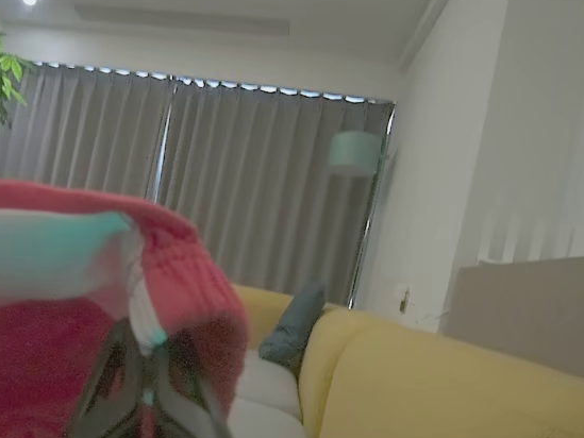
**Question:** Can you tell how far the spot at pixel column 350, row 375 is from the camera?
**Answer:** approximately 1.317 m

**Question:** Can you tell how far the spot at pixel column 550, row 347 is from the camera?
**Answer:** approximately 1.147 m

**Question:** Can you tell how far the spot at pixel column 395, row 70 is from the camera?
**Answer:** approximately 4.056 m

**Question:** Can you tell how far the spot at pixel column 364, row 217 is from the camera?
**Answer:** approximately 3.894 m

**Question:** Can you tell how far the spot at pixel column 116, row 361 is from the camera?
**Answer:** approximately 0.084 m

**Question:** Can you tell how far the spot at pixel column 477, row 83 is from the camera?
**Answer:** approximately 2.139 m

